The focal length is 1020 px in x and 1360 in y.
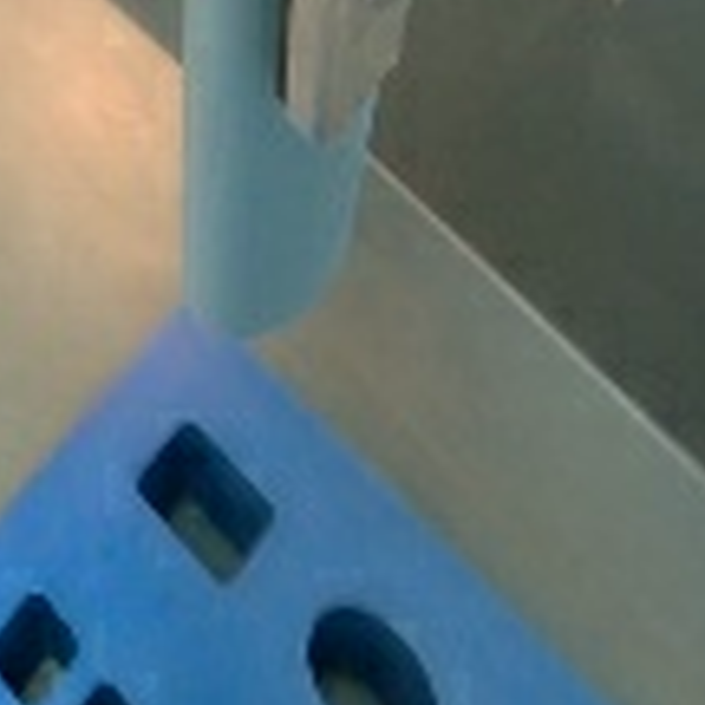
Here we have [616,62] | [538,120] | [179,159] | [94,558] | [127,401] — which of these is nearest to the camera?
[94,558]

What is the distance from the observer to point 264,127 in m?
0.155

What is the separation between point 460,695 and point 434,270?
166 mm

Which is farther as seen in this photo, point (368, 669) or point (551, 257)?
point (551, 257)

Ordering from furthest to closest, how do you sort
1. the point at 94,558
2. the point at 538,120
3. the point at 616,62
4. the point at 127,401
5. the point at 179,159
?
the point at 179,159 → the point at 538,120 → the point at 616,62 → the point at 127,401 → the point at 94,558

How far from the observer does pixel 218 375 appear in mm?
374

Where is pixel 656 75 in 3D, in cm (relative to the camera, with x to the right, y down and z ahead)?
(11.2, -7.9, 39.6)

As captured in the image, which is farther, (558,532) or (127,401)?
(558,532)

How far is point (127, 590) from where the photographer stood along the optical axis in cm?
33.7

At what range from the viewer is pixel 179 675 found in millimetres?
329

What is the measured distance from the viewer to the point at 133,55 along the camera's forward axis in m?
0.493

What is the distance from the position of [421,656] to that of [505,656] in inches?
1.09

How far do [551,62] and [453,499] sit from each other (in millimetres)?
137

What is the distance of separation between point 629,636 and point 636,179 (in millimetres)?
131

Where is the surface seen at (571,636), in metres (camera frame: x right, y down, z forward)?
(0.080, 0.079, 0.410)

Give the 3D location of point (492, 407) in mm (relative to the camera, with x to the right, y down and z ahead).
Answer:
(57, 16, 444)

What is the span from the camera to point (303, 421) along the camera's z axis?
1.221 feet

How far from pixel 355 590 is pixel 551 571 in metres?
0.102

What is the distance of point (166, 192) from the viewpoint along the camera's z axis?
0.463 m

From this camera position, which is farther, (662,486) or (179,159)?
(179,159)

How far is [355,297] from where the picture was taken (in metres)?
0.456

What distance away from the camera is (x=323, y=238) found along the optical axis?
182mm

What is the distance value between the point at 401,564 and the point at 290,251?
0.191 m
